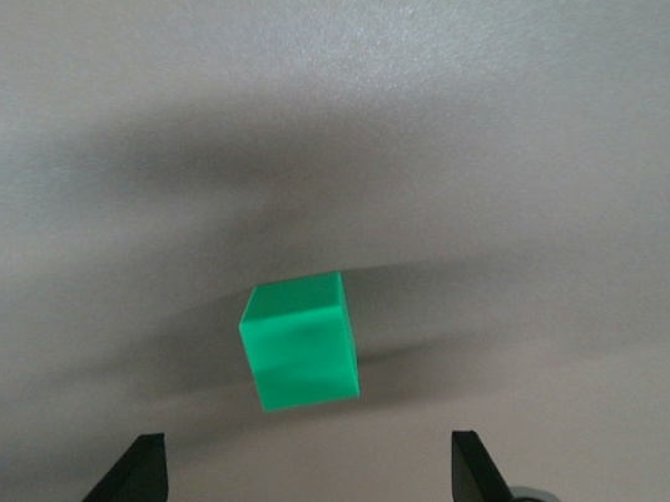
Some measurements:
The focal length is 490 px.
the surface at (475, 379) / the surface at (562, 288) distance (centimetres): 5.2
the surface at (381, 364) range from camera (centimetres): 19.9
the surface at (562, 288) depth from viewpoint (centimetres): 18.8
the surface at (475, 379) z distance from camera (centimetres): 20.1
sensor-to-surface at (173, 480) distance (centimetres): 21.7
